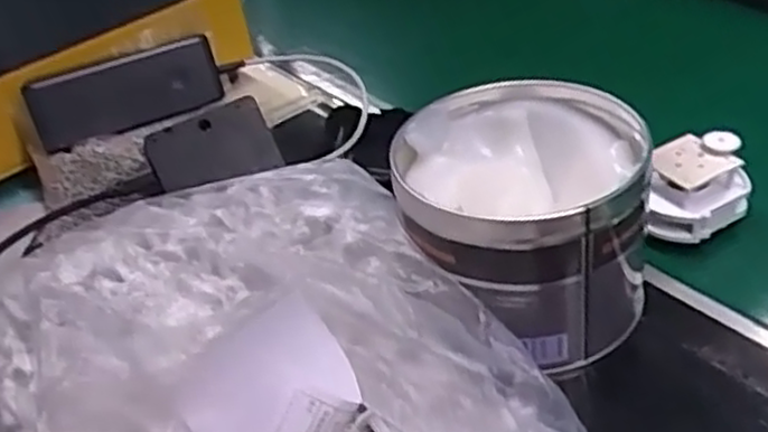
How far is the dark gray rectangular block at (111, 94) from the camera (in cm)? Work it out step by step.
Edges: (32, 121), (216, 64)
Real size ~ 13.8 cm
Size in the image = sqrt((216 - 32)**2 + (121 - 64)**2) = 193 px
Focal length ~ 810 px
Depth = focal length * real size / size in the image = 810 * 13.8 / 193 = 57.9 cm
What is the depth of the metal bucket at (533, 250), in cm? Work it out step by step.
Edges: (546, 79), (546, 373)
Real size ~ 15.8 cm
Size in the image = 373 - 79 = 294 px
Depth = focal length * real size / size in the image = 810 * 15.8 / 294 = 43.5 cm
